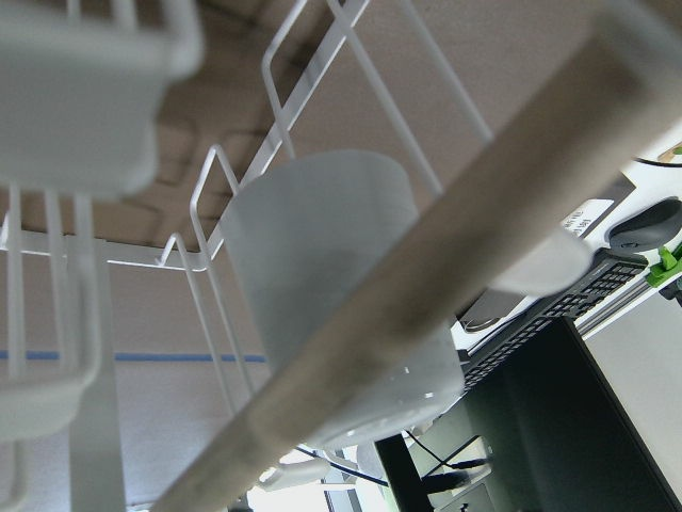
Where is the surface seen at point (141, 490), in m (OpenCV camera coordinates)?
(-0.249, 0.292, 0.610)

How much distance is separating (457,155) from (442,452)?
476 mm

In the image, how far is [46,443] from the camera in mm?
437

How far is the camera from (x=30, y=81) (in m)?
0.052

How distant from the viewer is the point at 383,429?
147mm

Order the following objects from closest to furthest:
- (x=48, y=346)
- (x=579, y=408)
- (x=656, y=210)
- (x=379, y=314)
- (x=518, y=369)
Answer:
(x=379, y=314)
(x=48, y=346)
(x=579, y=408)
(x=518, y=369)
(x=656, y=210)

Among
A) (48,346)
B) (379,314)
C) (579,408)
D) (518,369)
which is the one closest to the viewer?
(379,314)

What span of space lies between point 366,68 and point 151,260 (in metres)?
0.161

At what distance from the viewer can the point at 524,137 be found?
5.5 cm

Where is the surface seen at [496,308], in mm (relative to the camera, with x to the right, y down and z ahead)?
(193, 68, 618)

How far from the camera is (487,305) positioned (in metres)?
0.601

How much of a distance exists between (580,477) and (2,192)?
518mm

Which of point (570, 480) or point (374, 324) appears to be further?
point (570, 480)

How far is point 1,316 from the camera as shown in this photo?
296mm

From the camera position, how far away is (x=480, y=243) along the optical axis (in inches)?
2.37

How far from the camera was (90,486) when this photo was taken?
191 mm

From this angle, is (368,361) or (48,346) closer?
(368,361)

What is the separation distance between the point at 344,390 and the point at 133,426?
0.456 metres

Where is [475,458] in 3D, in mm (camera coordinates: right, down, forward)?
(164, 250, 604)

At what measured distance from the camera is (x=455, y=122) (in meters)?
0.290

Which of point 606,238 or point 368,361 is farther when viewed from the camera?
point 606,238

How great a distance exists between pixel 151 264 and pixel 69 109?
0.245 m

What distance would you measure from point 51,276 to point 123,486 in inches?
5.58
